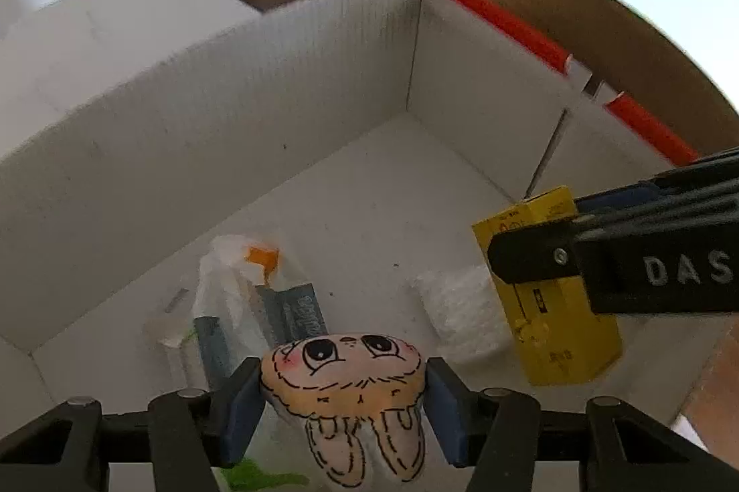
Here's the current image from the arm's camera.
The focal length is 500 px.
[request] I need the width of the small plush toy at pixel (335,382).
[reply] 3.8 cm
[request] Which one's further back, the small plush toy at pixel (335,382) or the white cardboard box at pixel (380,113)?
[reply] the white cardboard box
